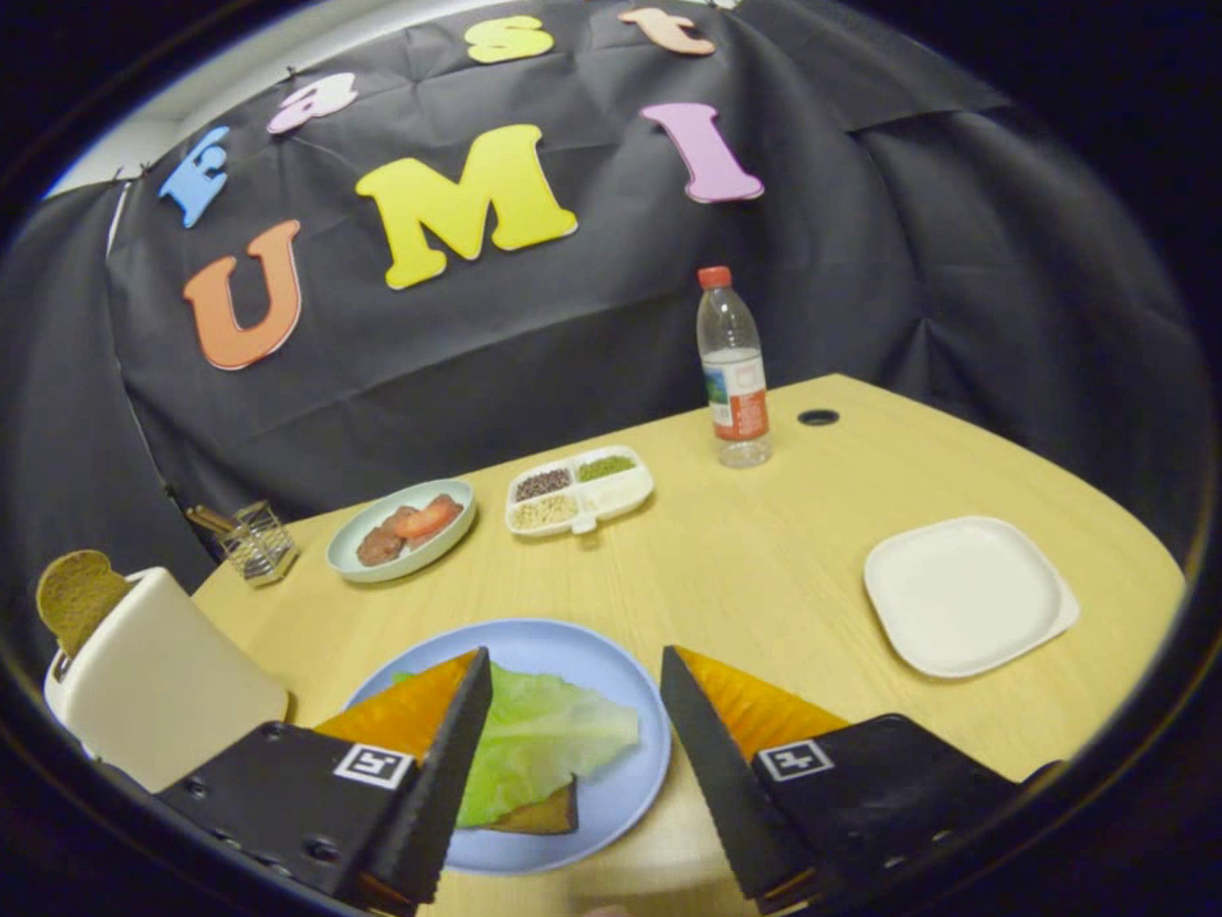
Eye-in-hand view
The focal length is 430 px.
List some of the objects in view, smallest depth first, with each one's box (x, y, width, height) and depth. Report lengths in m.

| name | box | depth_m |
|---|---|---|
| plastic water bottle | [697, 266, 75, 202] | 0.376 |
| white divided tray | [504, 445, 150, 93] | 0.429 |
| metal wire basket | [220, 501, 78, 84] | 0.438 |
| cooked meat patty | [357, 526, 47, 41] | 0.449 |
| red tomato slice | [392, 494, 70, 45] | 0.485 |
| colorful foam letter | [356, 124, 222, 165] | 0.573 |

